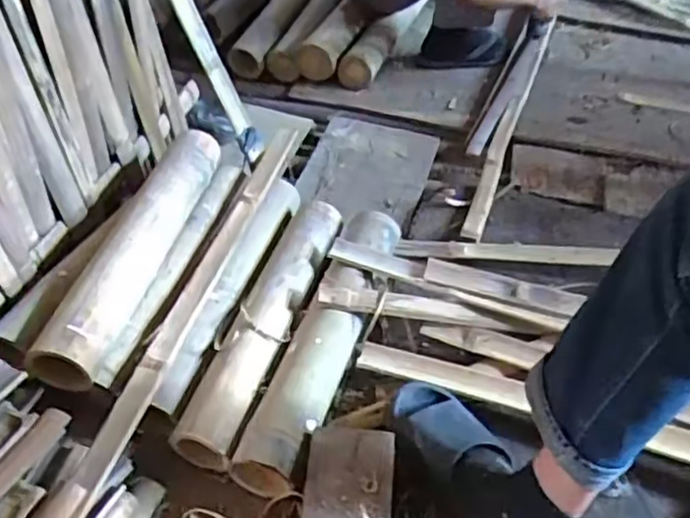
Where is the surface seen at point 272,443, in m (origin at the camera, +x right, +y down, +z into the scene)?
(-0.093, 0.237, 0.885)

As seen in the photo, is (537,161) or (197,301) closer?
(197,301)

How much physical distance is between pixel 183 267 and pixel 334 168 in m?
0.446

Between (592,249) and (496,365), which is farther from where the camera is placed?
(592,249)

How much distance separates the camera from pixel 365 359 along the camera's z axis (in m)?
1.015

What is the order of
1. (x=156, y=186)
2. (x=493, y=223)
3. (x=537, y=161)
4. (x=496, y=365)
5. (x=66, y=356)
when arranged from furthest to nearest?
(x=537, y=161) → (x=493, y=223) → (x=156, y=186) → (x=496, y=365) → (x=66, y=356)

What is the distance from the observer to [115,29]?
1209 millimetres

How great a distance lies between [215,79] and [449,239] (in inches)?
20.04

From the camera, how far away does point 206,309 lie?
1053 mm

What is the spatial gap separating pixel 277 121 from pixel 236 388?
76.2 cm

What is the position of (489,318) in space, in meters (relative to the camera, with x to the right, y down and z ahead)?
(0.219, 0.091, 1.047)

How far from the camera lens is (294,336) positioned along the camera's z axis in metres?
1.005

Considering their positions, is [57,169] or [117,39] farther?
[117,39]

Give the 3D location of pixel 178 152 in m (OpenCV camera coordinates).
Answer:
(-0.292, -0.187, 1.209)

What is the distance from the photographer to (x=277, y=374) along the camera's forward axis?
970mm

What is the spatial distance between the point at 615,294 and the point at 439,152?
856mm

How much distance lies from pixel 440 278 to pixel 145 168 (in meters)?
0.625

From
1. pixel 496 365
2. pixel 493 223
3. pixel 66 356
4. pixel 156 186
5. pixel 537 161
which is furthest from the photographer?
pixel 537 161

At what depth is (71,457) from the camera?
890mm

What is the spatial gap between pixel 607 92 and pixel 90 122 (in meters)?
1.163

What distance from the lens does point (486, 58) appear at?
1.739m

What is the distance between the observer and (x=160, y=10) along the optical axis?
1444 millimetres

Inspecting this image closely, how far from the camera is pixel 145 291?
1.034m
